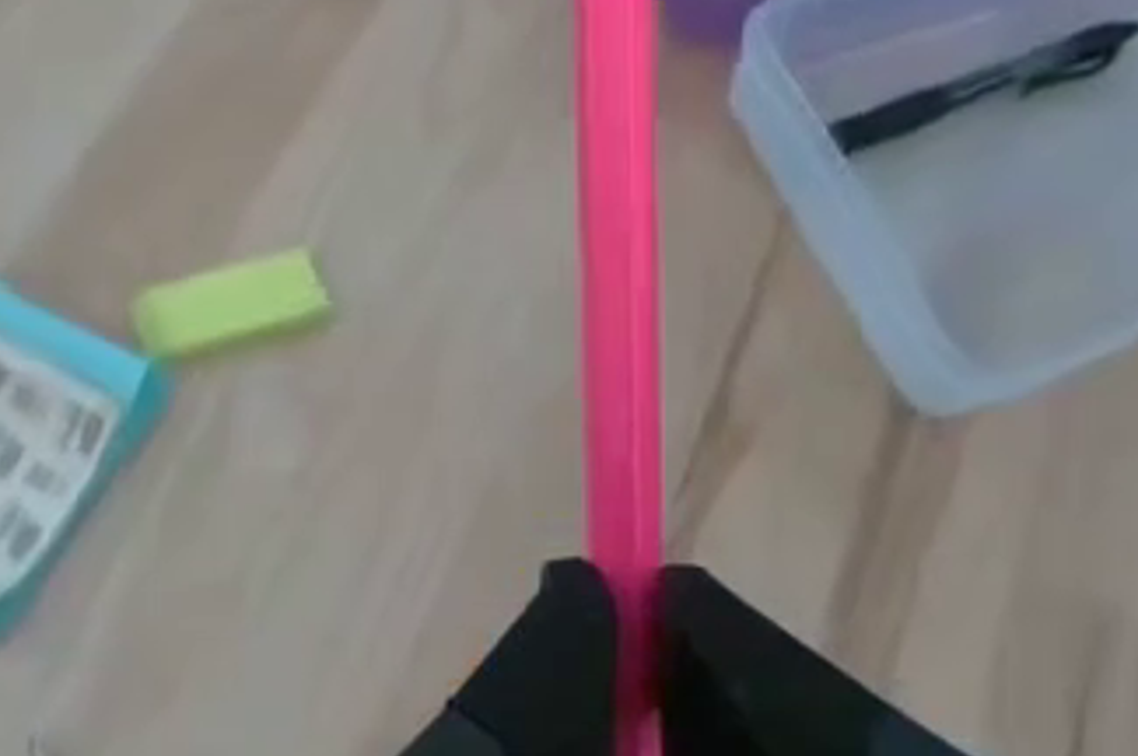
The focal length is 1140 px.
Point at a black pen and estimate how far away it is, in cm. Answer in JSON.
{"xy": [982, 85], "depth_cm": 36.1}
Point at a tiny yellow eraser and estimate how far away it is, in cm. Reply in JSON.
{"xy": [236, 306], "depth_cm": 29.7}
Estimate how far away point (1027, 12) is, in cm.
38.0
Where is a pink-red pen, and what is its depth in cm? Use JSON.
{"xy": [614, 204], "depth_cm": 10.2}
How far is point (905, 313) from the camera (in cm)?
29.6
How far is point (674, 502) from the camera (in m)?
0.300
